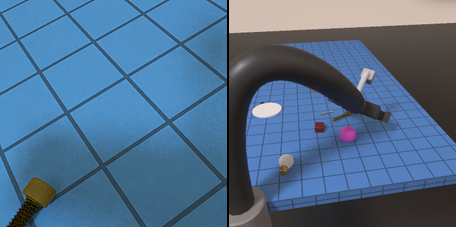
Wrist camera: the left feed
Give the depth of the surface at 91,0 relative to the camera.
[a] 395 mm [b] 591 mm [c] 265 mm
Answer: c
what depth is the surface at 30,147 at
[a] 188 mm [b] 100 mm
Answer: a
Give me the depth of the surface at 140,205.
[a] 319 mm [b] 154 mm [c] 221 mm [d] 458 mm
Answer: b
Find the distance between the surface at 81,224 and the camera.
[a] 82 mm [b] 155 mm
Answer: b
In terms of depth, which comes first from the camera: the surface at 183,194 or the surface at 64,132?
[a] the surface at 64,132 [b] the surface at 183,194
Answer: b
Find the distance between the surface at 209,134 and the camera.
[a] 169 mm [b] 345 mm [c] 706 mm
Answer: a
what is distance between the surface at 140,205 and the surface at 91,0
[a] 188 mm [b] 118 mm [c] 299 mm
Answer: a
